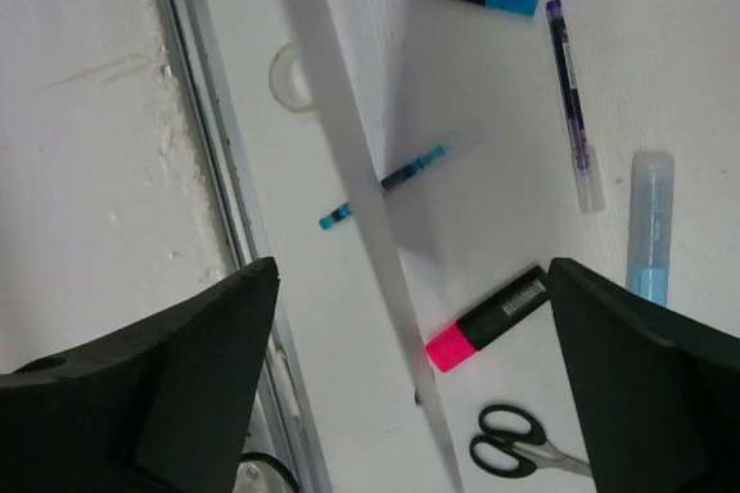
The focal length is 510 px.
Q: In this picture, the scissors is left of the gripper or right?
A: Right.
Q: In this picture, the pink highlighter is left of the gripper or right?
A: Right.
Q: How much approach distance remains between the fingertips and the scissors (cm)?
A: 2.5 cm.
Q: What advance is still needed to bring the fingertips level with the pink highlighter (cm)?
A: 9.4 cm.
